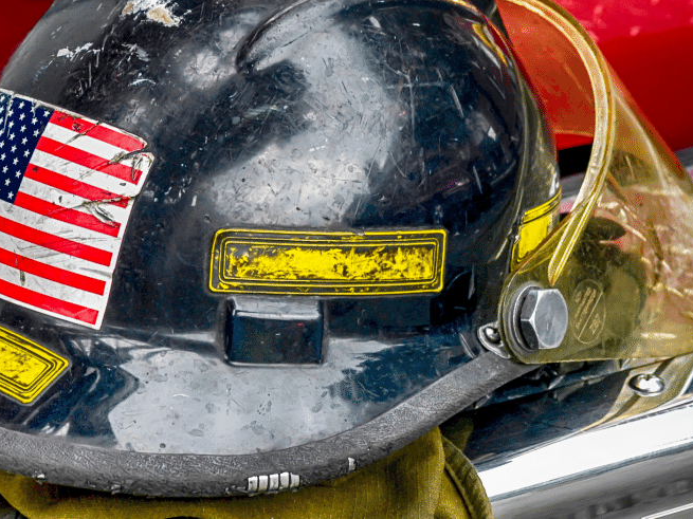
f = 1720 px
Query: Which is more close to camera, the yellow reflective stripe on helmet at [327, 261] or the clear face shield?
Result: It looks like the yellow reflective stripe on helmet is nearer.
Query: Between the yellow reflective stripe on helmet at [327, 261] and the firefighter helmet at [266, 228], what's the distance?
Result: Looks like 30 millimetres.
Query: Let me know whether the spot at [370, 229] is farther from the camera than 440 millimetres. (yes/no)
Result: Yes.
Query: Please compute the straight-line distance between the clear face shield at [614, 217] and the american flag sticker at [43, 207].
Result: Best guess: 288 millimetres.
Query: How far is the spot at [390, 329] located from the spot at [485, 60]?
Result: 127 millimetres
